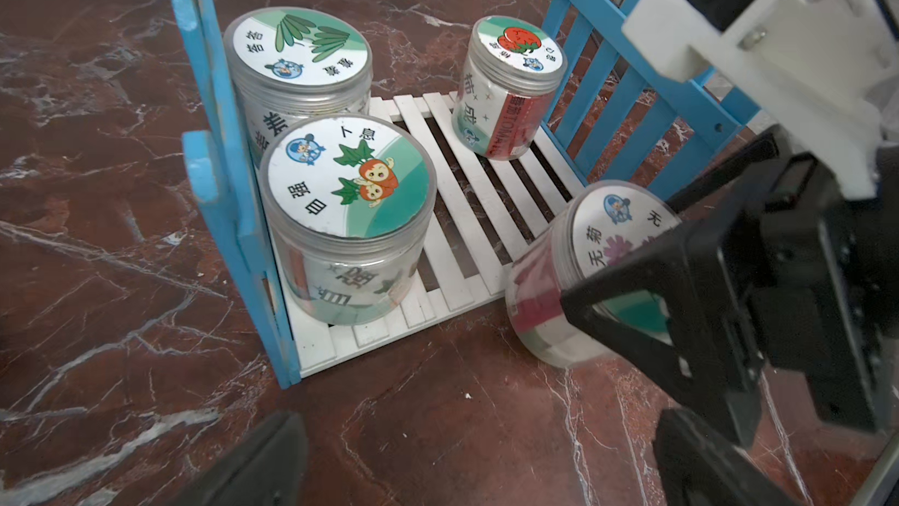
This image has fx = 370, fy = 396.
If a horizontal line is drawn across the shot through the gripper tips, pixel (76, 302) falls above it.
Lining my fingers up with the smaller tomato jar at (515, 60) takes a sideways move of 3.0 centimeters right.
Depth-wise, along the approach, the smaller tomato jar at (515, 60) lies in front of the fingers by 24.9 centimeters.
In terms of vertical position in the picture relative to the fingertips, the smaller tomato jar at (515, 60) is further up.
